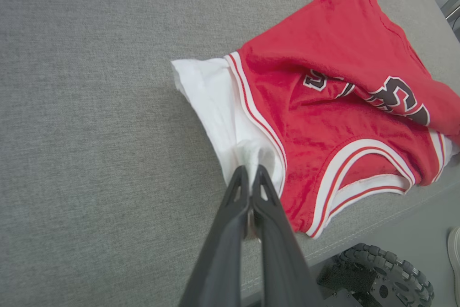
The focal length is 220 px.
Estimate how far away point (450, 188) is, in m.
0.322
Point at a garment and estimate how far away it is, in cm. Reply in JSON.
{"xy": [296, 101], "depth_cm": 21.0}
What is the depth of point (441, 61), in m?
0.377
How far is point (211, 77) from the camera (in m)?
0.154
